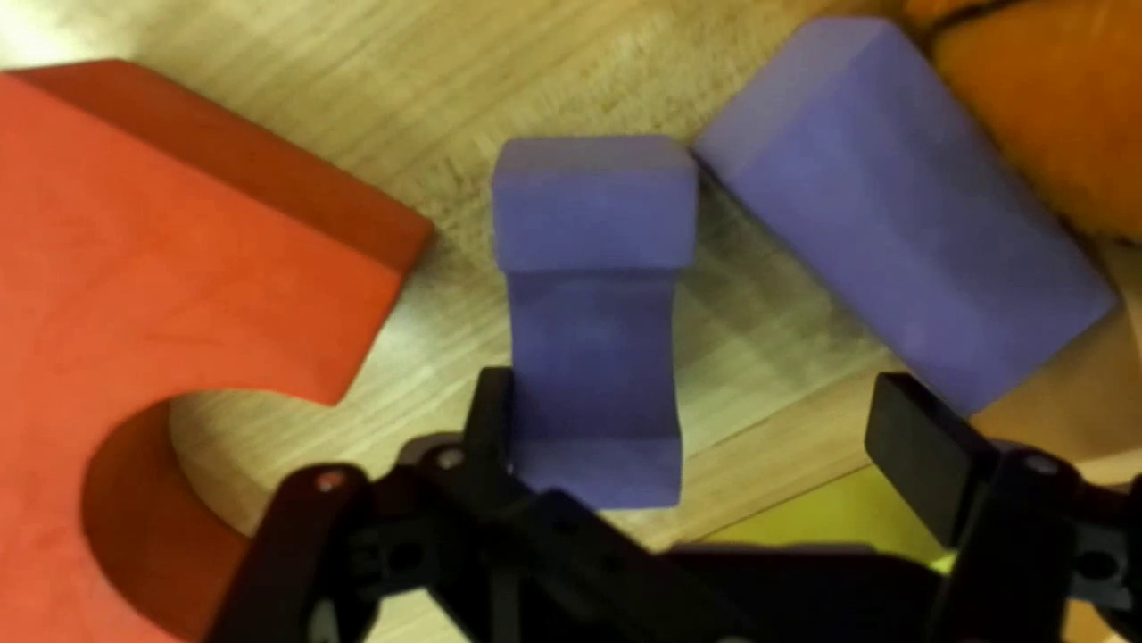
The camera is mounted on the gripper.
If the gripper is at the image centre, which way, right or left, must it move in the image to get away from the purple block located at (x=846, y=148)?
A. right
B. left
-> B. left
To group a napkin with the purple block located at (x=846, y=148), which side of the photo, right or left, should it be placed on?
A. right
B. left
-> A. right
